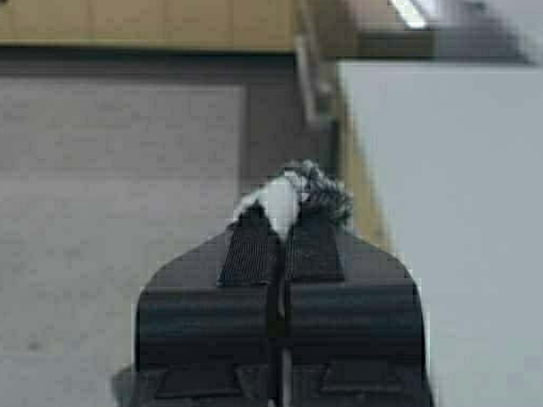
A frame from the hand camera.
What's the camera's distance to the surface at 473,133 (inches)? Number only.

53.0

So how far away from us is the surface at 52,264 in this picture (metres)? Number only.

2.223

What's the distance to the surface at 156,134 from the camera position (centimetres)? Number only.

298.1

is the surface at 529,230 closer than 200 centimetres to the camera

Yes

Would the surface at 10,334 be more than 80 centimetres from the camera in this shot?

Yes

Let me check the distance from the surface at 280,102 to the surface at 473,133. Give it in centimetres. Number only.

196.5

